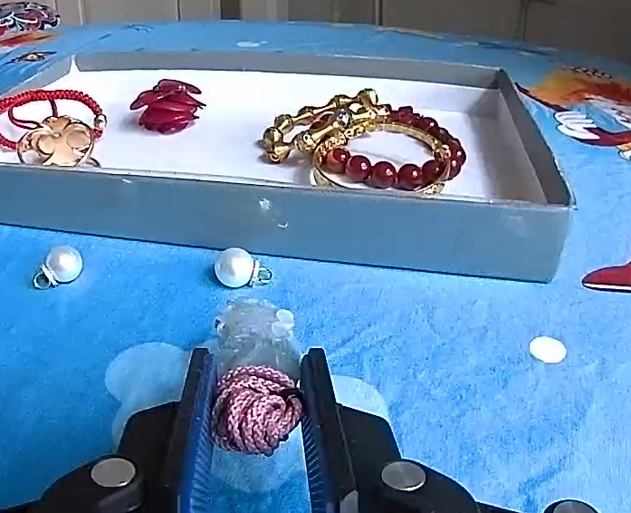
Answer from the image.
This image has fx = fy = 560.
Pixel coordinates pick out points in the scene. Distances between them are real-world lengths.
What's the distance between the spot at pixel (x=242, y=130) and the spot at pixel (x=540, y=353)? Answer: 20.1 cm
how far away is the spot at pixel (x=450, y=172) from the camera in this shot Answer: 24.2 cm
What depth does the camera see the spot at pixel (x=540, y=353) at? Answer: 16.8 cm
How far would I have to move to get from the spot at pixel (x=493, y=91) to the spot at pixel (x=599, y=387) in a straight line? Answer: 21.7 cm
